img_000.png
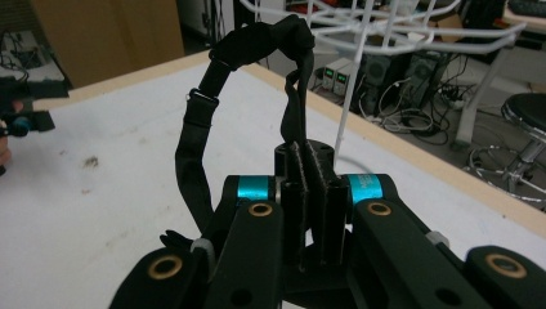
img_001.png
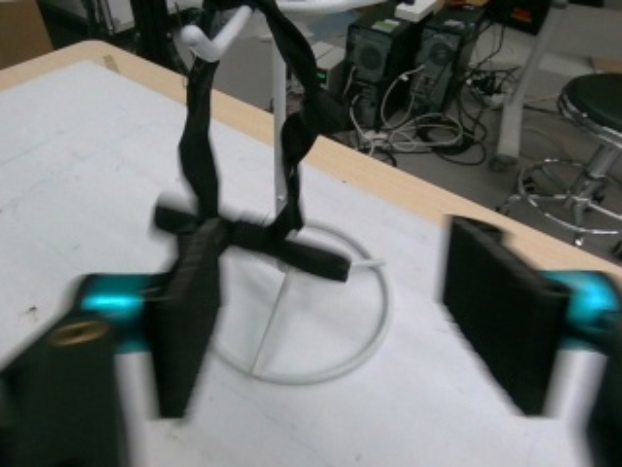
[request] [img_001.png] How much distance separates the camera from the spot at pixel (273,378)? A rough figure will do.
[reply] About 10 inches.
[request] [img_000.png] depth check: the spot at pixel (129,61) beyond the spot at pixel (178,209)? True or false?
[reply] true
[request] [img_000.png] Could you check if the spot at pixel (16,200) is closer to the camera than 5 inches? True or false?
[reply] false
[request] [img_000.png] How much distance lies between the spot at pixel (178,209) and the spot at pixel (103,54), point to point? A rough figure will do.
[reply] ~68 inches
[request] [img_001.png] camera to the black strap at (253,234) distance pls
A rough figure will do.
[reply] The black strap at (253,234) sits about 9 inches away.
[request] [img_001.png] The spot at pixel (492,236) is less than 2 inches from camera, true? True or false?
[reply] false
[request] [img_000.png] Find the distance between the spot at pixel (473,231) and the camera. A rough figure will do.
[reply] Approximately 13 inches.
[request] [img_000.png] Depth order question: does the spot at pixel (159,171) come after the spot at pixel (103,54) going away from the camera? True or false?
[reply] false
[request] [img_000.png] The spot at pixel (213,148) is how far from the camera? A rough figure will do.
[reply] Its depth is about 16 inches.
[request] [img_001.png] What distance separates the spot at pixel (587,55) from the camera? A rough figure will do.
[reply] About 60 inches from the camera.
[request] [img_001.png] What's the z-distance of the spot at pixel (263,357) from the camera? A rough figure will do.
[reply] Somewhere near 10 inches.
